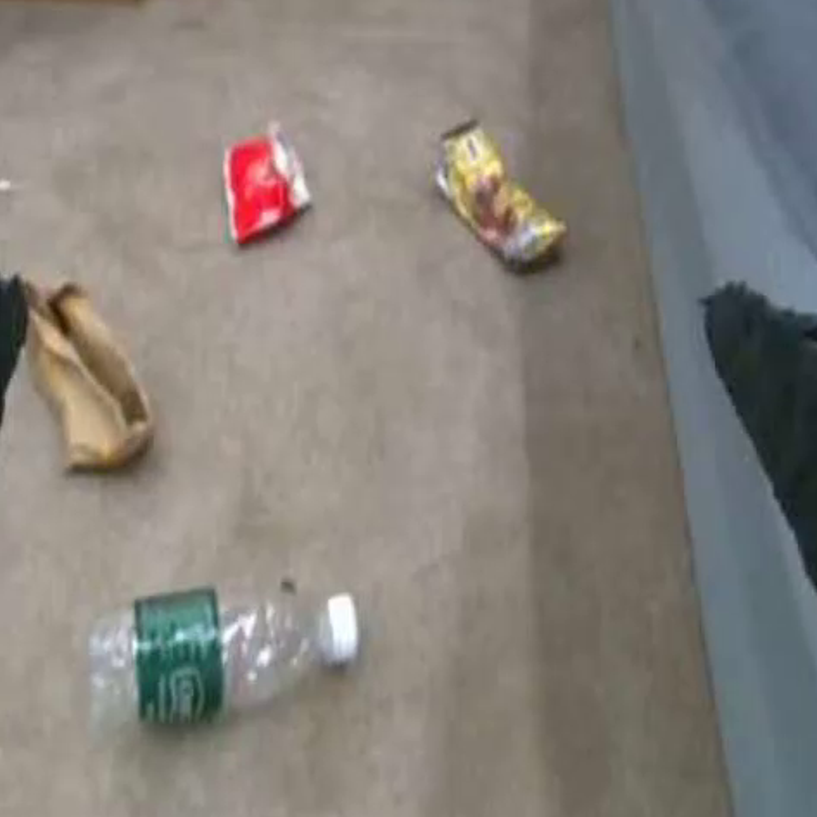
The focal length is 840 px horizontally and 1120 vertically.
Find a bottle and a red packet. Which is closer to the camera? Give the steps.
Bottle: pixel (189, 657), depth ≈ 53.5 cm
Red packet: pixel (268, 194), depth ≈ 98.0 cm
Compare the depths: 53.5 < 98.0
Answer: bottle
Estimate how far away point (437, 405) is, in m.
0.772
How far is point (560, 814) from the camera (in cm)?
51.7
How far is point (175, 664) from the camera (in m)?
0.533
